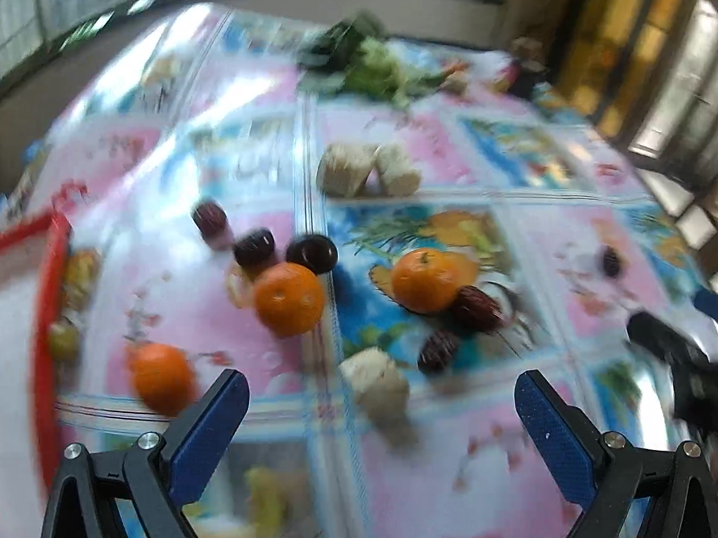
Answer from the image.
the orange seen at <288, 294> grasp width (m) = 0.035
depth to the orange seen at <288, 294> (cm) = 14.5
